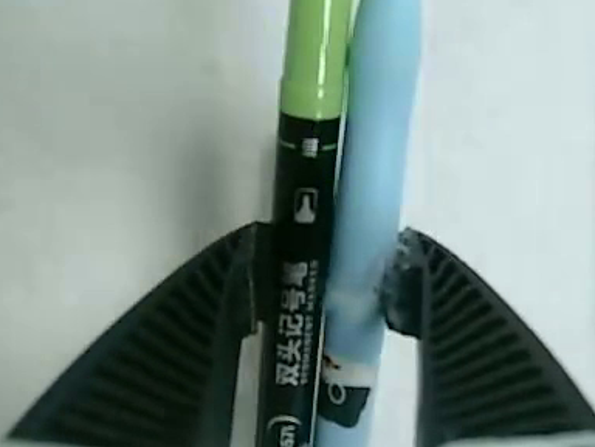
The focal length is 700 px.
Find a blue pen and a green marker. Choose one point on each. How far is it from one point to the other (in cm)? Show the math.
Blue pen: at (385, 61), depth ~ 12.5 cm
Green marker: at (312, 92), depth ~ 12.7 cm
Difference in the image plane ~ 1.4 cm
Depth difference = 12.7 - 12.5 = 0.2 cm
Total distance = sqrt(difference in the image plane**2 + depth difference**2) = sqrt(1.4**2 + 0.2**2) = 1.4 cm
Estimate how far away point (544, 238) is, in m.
0.19
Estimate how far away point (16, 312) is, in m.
0.18
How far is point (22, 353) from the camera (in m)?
0.19
